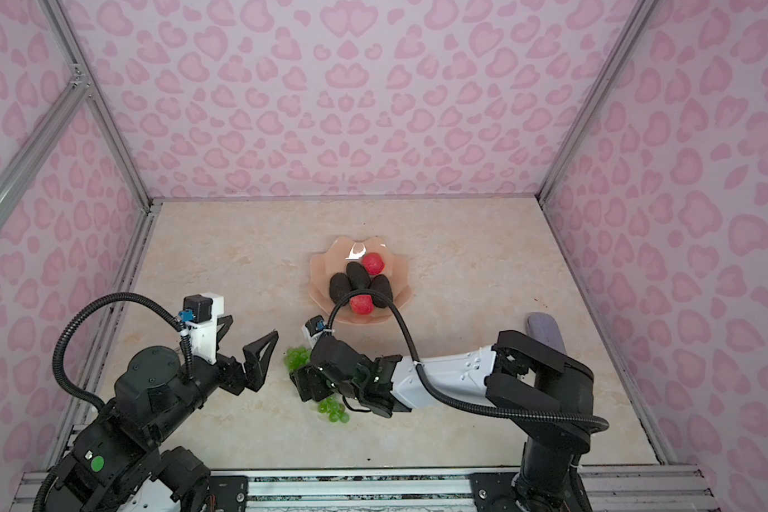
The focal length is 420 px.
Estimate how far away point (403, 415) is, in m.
0.849
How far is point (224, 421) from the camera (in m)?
0.840
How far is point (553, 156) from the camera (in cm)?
116.0
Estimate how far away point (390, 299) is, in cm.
97.9
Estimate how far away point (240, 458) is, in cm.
80.2
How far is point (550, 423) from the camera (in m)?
0.453
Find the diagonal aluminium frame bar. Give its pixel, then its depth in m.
(75, 85), 0.921 m
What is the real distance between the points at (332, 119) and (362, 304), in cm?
47.7
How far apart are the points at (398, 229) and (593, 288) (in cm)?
51.5
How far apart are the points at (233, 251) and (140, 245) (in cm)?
27.7
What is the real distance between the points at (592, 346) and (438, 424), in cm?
41.0
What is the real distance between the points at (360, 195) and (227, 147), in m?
0.413
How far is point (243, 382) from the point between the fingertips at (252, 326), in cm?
9.7
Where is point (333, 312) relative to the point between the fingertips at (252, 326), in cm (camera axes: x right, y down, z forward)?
13.1, -0.1, 12.0
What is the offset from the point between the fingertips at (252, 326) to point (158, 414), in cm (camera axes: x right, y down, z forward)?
-8.1, 6.5, -17.6
